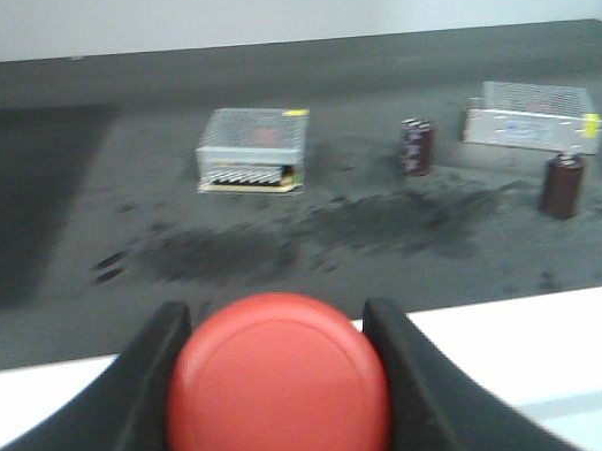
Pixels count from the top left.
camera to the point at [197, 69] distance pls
87.1 centimetres
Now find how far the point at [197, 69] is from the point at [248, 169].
40.0 centimetres
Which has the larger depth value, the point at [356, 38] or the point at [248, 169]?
the point at [356, 38]
